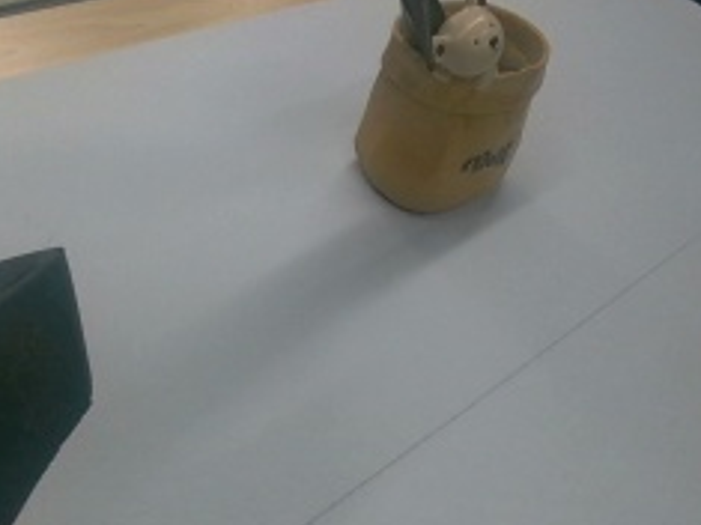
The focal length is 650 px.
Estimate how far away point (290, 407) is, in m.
0.254
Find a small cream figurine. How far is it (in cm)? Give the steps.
Location: (472, 34)
Endpoints: (439, 27), (503, 42)
Size in pixels = sqrt((503 - 439)**2 + (42 - 27)**2) = 66 px
Actual size ~ 2.6 cm
Distance from the camera = focal length * actual size / size in pixels = 650 * 2.6 / 66 = 25.6 cm
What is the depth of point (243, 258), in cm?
29.8
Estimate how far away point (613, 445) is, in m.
0.265
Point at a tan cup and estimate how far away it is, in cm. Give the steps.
Location: (439, 126)
Endpoints: (377, 81), (520, 133)
Size in pixels = sqrt((520 - 377)**2 + (133 - 81)**2) = 152 px
Actual size ~ 7.3 cm
Distance from the camera = focal length * actual size / size in pixels = 650 * 7.3 / 152 = 31.2 cm
